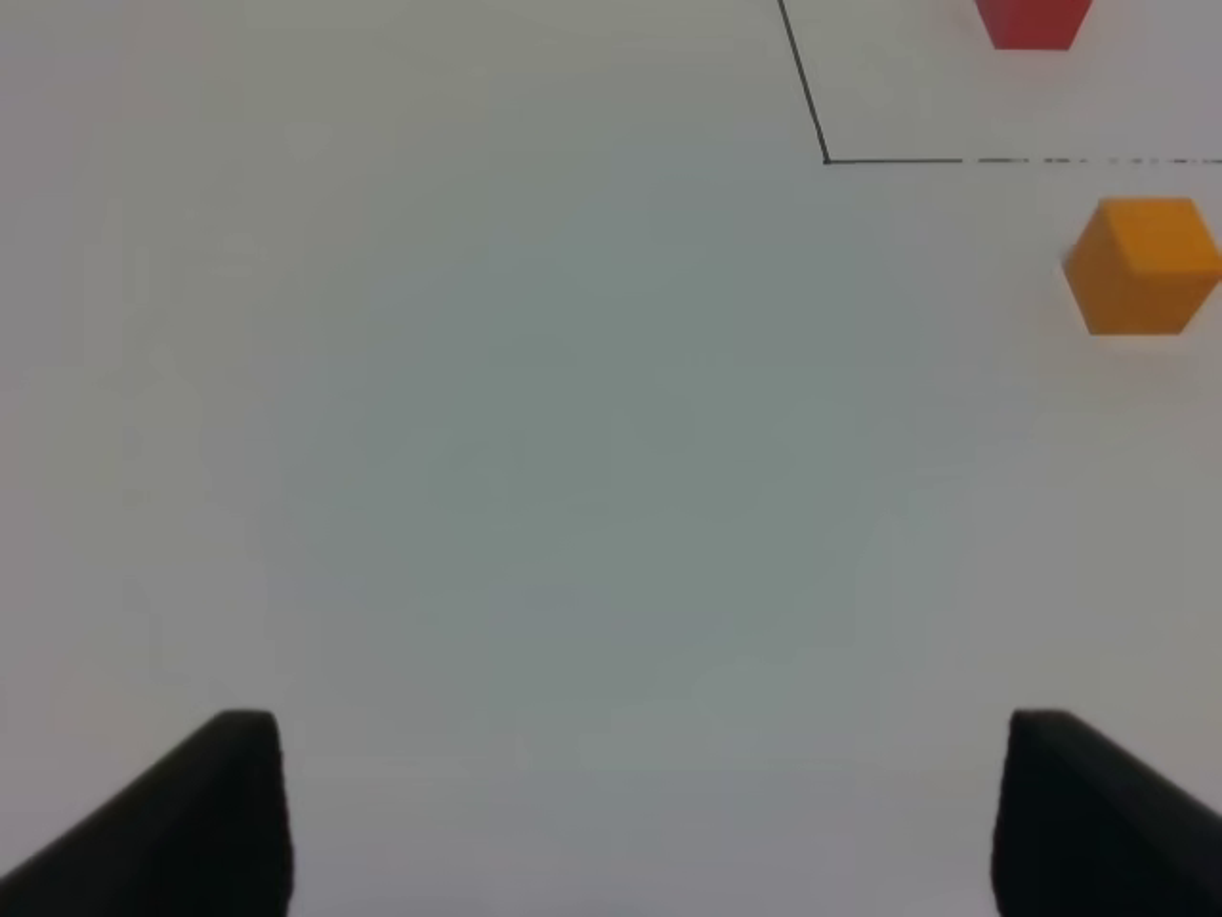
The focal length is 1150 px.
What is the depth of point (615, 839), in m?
0.34
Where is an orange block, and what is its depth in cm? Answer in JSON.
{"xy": [1142, 266], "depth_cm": 45.8}
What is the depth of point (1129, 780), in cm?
10.3
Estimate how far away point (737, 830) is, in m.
0.34
